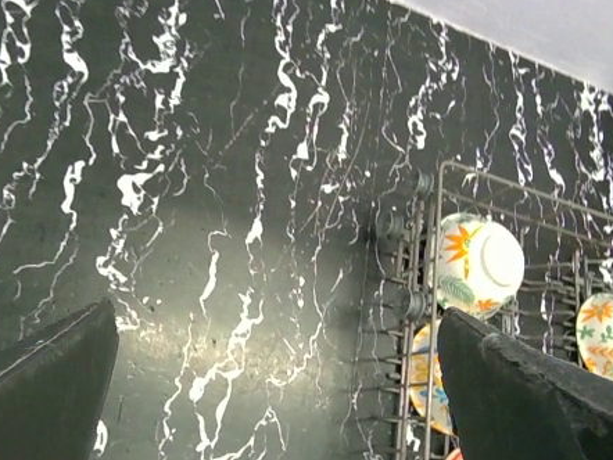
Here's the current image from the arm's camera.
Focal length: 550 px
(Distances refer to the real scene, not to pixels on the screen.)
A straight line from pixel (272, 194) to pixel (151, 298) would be 0.163 m long.
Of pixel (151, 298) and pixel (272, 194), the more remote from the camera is pixel (272, 194).
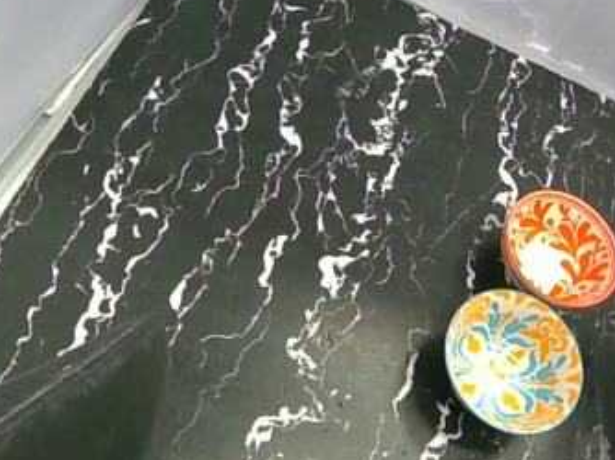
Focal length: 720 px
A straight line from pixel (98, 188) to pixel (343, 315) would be 0.227 m long.
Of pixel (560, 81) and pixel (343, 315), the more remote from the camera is pixel (560, 81).
